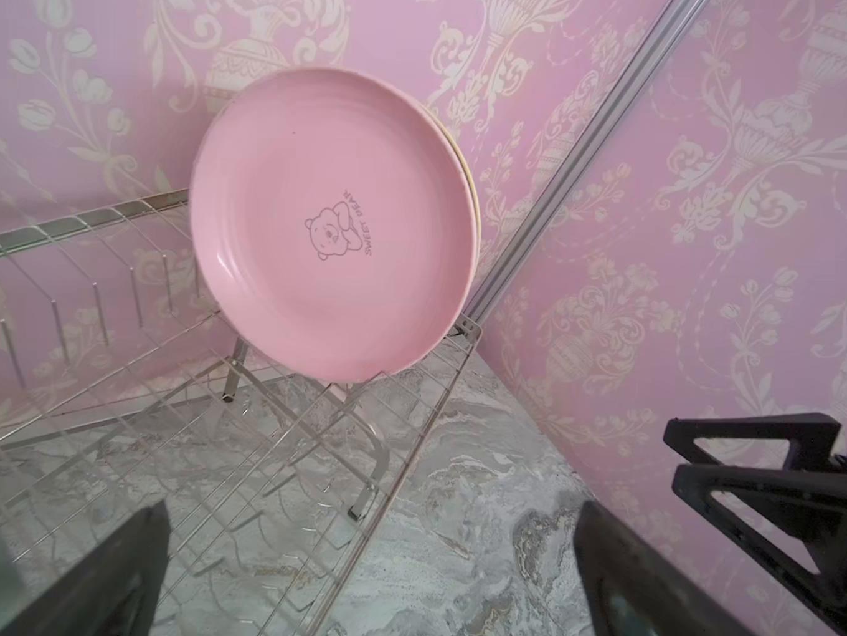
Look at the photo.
To center on the pink plate near (332, 216), the arm must translate left.
The camera is separated from the pink plate near (332, 216) by 295 mm.
